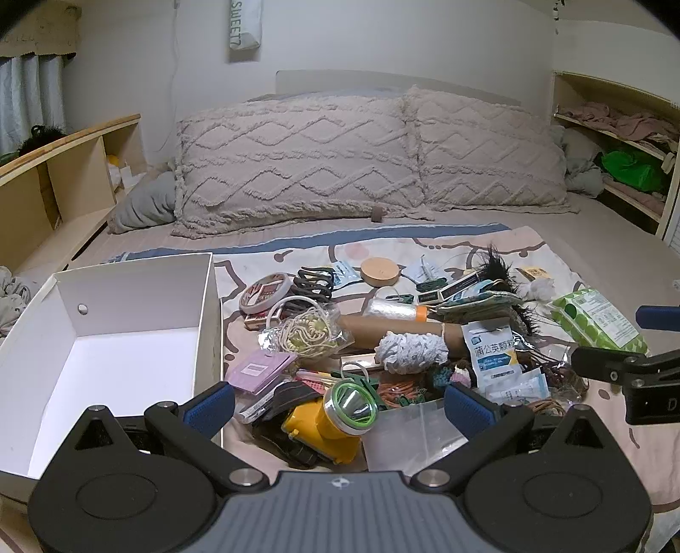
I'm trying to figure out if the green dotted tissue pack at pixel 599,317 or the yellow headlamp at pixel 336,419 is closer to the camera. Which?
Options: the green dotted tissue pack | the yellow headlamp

the yellow headlamp

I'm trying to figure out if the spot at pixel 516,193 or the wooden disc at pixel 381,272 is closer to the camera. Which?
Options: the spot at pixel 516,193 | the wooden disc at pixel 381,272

the wooden disc at pixel 381,272

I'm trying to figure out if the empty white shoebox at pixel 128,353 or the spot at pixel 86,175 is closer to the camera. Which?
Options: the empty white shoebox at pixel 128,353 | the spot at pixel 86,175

the empty white shoebox at pixel 128,353

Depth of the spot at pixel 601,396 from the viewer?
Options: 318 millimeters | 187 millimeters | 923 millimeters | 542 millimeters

318 millimeters

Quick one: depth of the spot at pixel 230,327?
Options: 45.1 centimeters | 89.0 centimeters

45.1 centimeters

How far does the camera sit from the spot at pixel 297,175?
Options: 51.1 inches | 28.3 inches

28.3 inches

